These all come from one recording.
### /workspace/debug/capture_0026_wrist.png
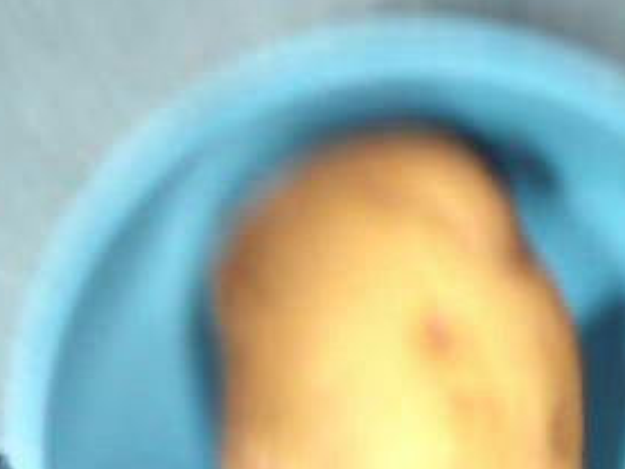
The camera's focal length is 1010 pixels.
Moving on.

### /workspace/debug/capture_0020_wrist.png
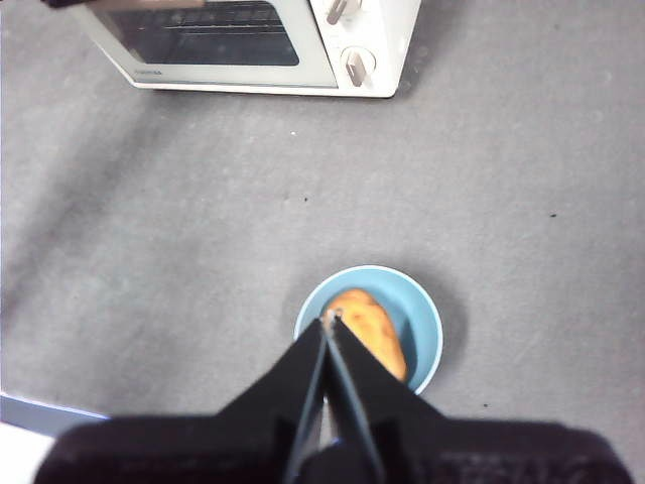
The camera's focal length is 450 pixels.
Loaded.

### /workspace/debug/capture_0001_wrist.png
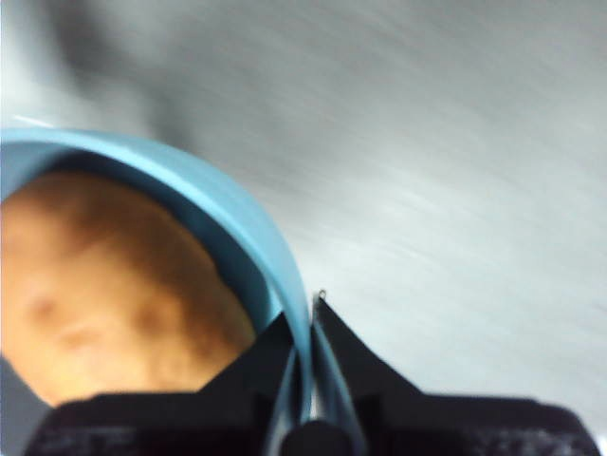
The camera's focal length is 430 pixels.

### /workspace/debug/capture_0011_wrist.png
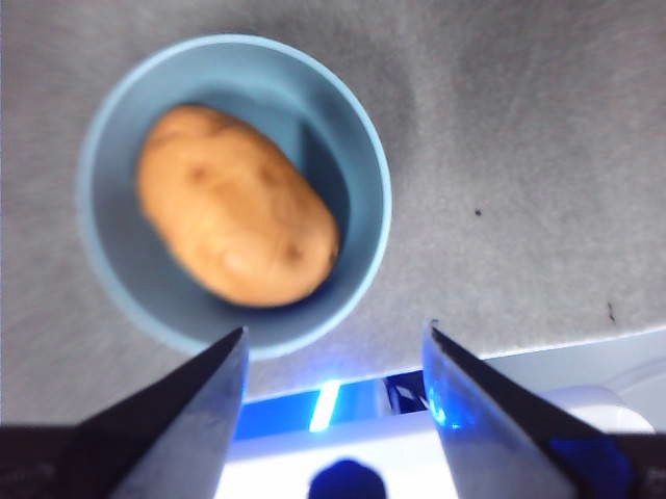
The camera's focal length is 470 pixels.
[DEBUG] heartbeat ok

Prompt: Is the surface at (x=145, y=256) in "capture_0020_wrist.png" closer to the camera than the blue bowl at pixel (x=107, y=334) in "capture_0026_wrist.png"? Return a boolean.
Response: false

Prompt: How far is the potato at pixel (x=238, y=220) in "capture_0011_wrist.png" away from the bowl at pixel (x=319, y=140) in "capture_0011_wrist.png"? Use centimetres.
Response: 6.5

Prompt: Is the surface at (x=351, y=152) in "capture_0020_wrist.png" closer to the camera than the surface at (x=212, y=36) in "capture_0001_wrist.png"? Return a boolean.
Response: false

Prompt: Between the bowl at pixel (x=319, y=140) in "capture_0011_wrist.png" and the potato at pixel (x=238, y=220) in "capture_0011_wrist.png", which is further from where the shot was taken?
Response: bowl

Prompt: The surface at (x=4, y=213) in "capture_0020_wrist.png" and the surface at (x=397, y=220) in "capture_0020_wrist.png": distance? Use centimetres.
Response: 52.8

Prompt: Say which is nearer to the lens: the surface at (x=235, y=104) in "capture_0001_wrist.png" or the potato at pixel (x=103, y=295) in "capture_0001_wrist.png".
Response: potato at pixel (x=103, y=295) in "capture_0001_wrist.png"

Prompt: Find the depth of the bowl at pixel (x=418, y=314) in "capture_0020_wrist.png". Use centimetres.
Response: 39.2

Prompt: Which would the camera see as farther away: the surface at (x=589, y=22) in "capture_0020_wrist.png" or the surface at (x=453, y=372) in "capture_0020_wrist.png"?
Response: surface at (x=589, y=22) in "capture_0020_wrist.png"

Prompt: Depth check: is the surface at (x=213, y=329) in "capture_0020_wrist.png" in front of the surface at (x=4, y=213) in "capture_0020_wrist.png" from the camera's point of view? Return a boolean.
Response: true

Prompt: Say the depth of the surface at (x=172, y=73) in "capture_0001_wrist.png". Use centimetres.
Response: 21.6

